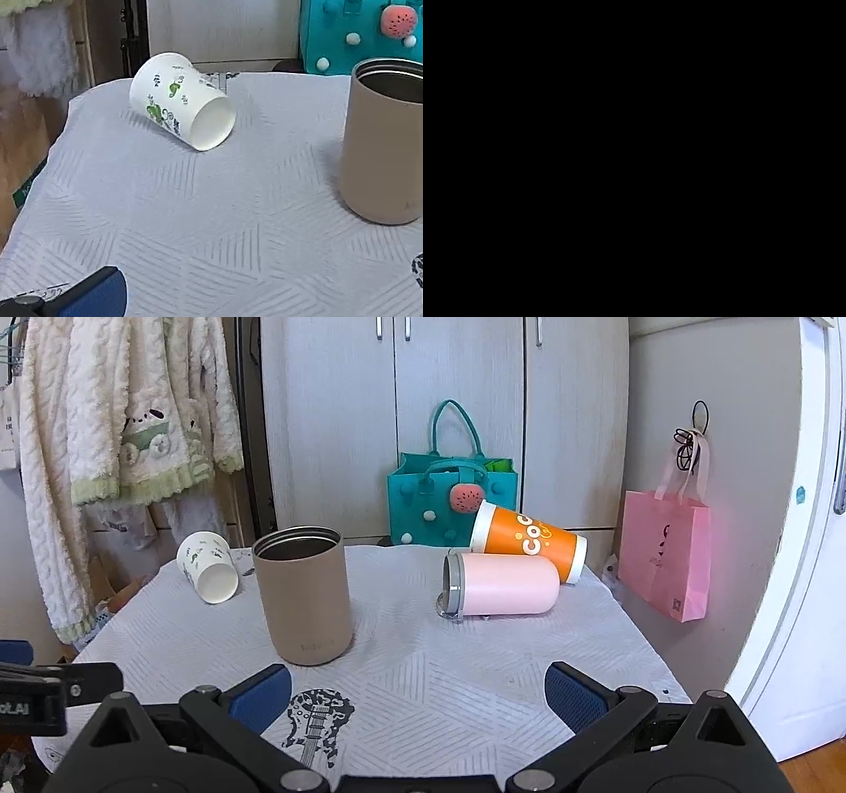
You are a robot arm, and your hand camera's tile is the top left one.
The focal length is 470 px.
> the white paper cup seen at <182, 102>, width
5.8 cm
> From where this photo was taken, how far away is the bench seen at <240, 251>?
30.6 cm
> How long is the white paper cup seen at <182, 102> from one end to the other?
10.1 cm
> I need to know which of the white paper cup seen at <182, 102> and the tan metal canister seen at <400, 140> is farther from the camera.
the white paper cup
